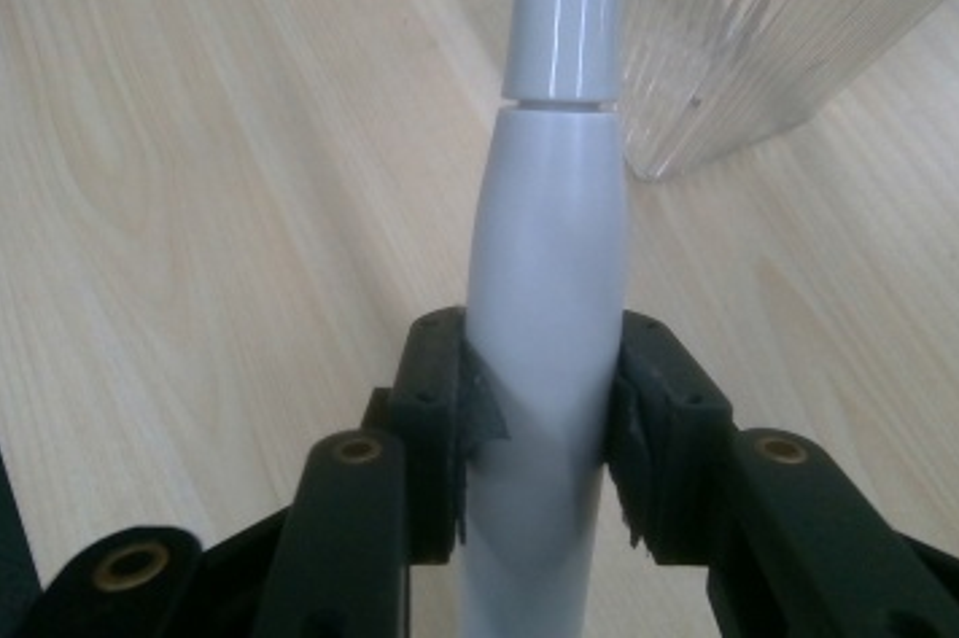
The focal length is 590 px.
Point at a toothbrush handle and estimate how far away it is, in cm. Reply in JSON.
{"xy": [545, 329], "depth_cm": 8.3}
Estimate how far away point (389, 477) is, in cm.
6.5
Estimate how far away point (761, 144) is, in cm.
22.0
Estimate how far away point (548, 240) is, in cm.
8.0
